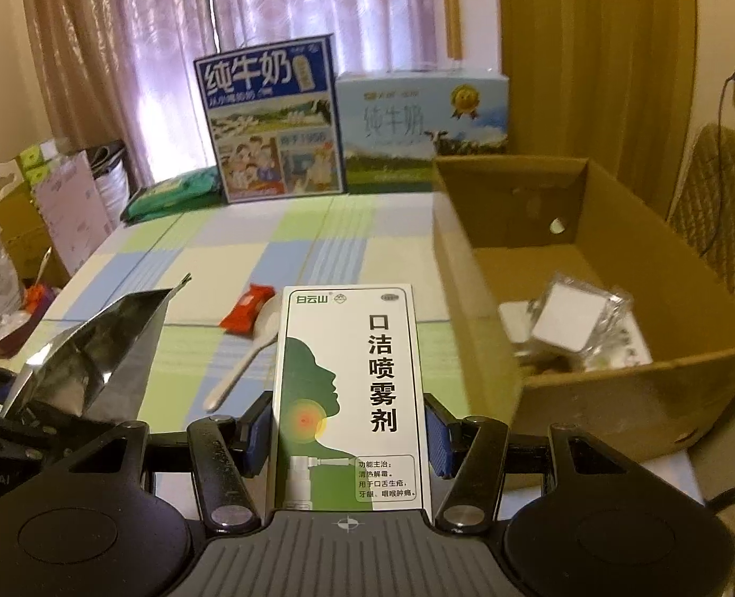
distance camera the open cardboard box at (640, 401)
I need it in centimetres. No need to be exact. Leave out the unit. 19
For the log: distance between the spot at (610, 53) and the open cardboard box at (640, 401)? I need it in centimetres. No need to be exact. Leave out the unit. 75
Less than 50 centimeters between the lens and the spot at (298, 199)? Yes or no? No
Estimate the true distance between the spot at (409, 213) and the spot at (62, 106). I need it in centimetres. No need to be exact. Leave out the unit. 187
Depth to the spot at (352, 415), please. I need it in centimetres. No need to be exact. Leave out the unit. 12
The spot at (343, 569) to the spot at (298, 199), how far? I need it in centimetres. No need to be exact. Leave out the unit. 67
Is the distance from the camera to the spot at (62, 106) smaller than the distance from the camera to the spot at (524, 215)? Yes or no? No
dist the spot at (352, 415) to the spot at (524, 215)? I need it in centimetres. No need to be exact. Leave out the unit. 43
